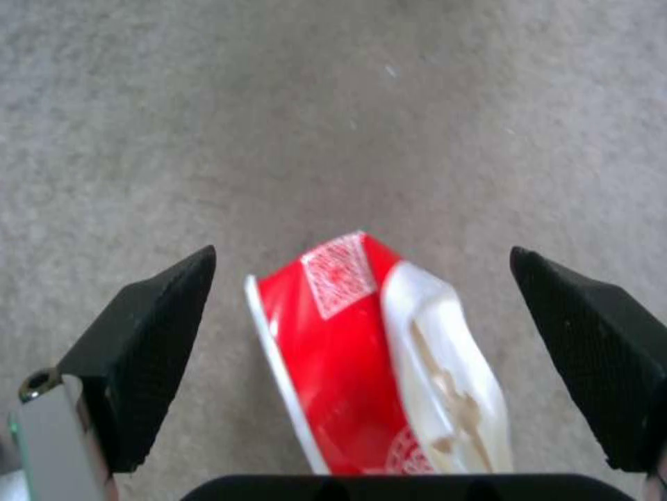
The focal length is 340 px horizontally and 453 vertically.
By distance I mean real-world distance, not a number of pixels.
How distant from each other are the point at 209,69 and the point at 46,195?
0.318 feet

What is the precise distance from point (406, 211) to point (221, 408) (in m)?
0.131

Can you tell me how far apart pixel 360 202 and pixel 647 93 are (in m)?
0.222

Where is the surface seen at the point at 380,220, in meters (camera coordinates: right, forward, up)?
(0.026, 0.198, 0.012)

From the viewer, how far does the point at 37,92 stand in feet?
0.580

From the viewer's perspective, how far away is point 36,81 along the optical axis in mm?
177

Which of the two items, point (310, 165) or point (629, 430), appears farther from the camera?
point (310, 165)

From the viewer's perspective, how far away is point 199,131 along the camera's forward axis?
0.188 metres

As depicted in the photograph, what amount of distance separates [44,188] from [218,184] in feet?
0.285

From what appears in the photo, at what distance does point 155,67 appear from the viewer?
18.8 cm

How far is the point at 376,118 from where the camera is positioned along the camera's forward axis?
0.205 m

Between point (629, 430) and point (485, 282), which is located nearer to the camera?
point (629, 430)

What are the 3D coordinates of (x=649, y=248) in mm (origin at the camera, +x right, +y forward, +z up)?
(212, 227, 0)

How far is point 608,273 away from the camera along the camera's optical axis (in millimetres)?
219

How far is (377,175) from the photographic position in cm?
20.1

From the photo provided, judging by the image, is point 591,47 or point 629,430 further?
point 591,47

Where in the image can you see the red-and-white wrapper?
[376,361]

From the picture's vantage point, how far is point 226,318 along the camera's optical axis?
0.179 metres
